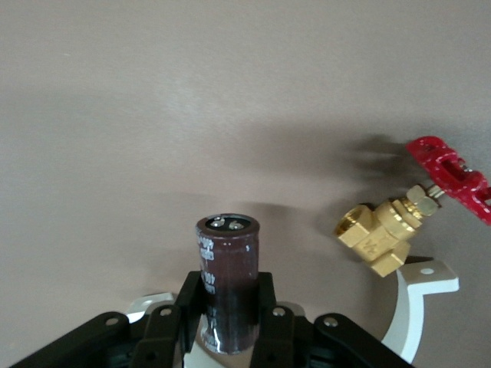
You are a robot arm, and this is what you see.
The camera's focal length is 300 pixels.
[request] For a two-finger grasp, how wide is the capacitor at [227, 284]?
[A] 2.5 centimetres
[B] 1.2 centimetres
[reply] A
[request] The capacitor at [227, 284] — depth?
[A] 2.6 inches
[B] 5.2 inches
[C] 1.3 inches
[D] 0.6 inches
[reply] B
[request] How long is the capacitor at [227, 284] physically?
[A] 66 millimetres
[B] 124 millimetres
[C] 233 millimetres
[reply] A
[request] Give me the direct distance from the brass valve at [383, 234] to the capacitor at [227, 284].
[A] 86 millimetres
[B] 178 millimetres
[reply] A
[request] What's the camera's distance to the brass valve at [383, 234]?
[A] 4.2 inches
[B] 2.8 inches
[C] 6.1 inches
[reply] C
